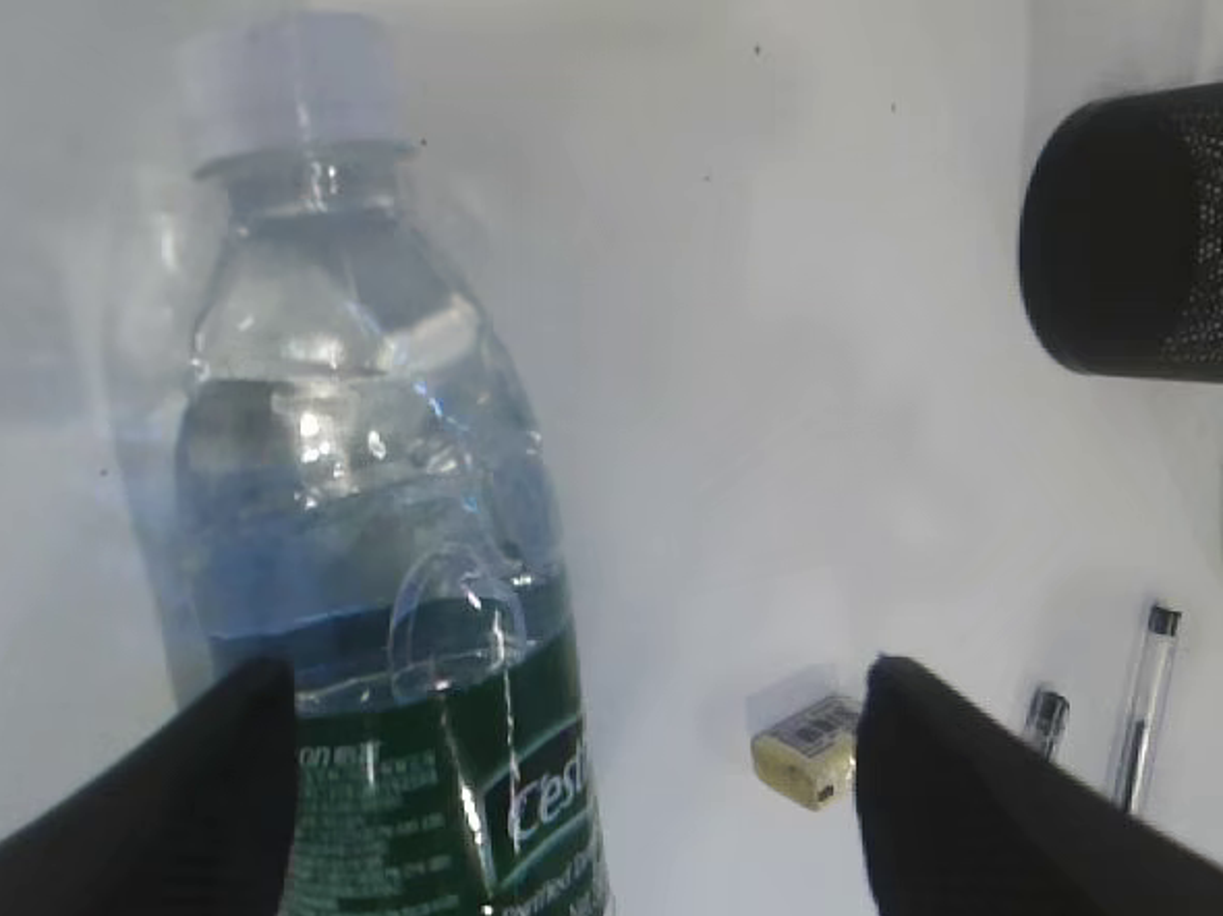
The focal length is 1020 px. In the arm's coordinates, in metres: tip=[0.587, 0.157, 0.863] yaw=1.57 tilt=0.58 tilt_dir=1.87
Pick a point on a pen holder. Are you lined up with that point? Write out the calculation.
Pen holder: pixel (1124, 202)
Spot straight below the gripper: (452, 639)
Gap right in the image: about 0.204 m
Gap up in the image: about 0.068 m
Image right, in the arm's axes = (cos(yaw), sin(yaw)) = (cos(1.57), sin(1.57)) = (0.001, 1.000)
Image up, in the arm's axes = (-sin(yaw), cos(yaw)) = (-1.000, 0.001)
Move = gap right * image right + gap up * image up = 0.204 * (0.001, 1.000) + 0.068 * (-1.000, 0.001) = (-0.068, 0.204) m
Goal = tip + move = (0.587, 0.157) + (-0.068, 0.204) = (0.519, 0.361) m
Length of the move = sqrt((-0.068)^2 + 0.204^2) = 0.215 m
Lined up (within 0.02 m)? 0.215 >= 0.02, so no
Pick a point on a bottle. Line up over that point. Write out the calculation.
Bottle: pixel (367, 529)
Spot straight below the gripper: (452, 639)
Gap right in the image: about -0.010 m
Gap up in the image: about 0.017 m
Image right, in the arm's axes = (cos(yaw), sin(yaw)) = (cos(1.57), sin(1.57)) = (0.001, 1.000)
Image up, in the arm's axes = (-sin(yaw), cos(yaw)) = (-1.000, 0.001)
Move = gap right * image right + gap up * image up = -0.010 * (0.001, 1.000) + 0.017 * (-1.000, 0.001) = (-0.017, -0.010) m
Goal = tip + move = (0.587, 0.157) + (-0.017, -0.010) = (0.570, 0.147) m
Length of the move = sqrt((-0.017)^2 + (-0.010)^2) = 0.01972 m
Already lined up (within 0.02 m)? 0.01972 < 0.02, so yes
